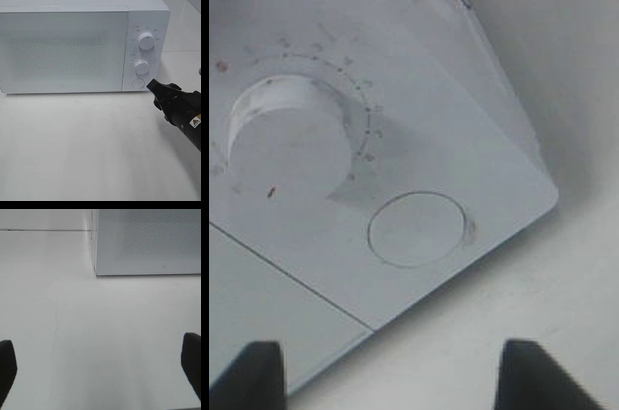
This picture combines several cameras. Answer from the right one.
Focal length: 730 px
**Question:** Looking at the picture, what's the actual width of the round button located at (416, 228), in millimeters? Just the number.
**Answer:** 35

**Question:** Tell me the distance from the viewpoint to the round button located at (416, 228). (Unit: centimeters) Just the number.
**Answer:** 26.1

